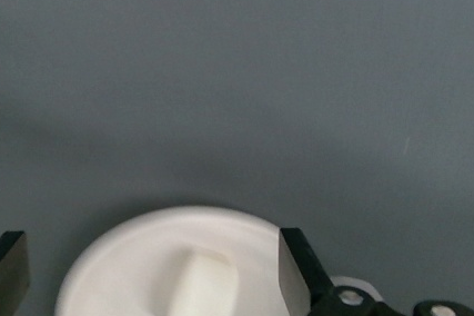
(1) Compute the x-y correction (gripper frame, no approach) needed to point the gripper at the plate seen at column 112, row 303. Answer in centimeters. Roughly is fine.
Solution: 4 left, 10 down
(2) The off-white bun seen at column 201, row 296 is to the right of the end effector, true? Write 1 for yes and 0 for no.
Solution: 1
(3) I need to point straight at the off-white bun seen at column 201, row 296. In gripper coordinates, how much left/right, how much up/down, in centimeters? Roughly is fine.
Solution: 2 right, 10 down
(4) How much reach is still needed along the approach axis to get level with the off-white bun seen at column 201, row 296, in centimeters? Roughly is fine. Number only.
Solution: 14
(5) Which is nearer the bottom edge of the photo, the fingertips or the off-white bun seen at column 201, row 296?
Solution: the off-white bun seen at column 201, row 296
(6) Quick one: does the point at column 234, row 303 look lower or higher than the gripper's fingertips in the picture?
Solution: lower
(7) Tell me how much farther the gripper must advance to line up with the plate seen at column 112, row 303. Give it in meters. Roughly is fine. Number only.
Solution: 0.14
